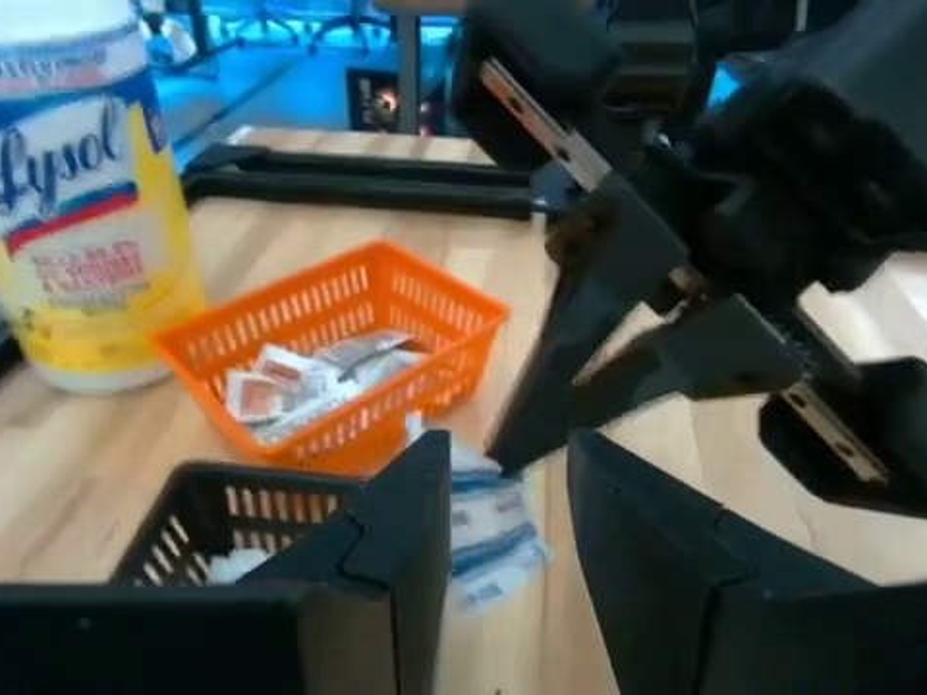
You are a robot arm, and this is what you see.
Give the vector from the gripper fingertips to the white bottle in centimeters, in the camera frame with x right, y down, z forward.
-19.6, -11.0, 17.3
